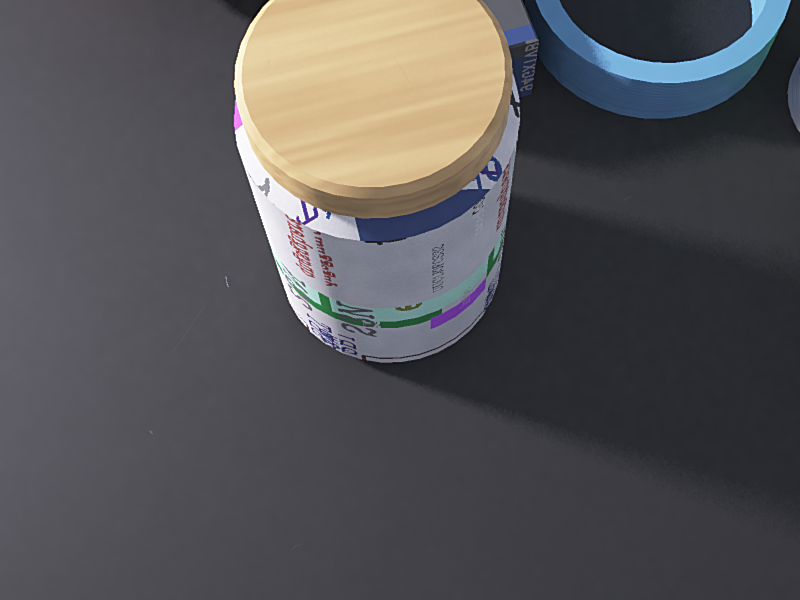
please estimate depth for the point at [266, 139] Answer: About 0.279 m from the camera.
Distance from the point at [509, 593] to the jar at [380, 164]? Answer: That's roughly 0.154 m.
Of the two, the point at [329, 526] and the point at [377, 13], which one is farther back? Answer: The point at [329, 526] is deeper.
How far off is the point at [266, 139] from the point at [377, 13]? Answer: It's about 0.044 m.
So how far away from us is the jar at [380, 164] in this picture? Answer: The camera is 0.275 m from the jar at [380, 164].
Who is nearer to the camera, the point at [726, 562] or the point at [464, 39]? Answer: The point at [464, 39] is nearer.
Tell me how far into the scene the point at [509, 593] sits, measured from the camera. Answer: The depth is 0.361 m.
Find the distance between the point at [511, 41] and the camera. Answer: Close to 0.389 m.
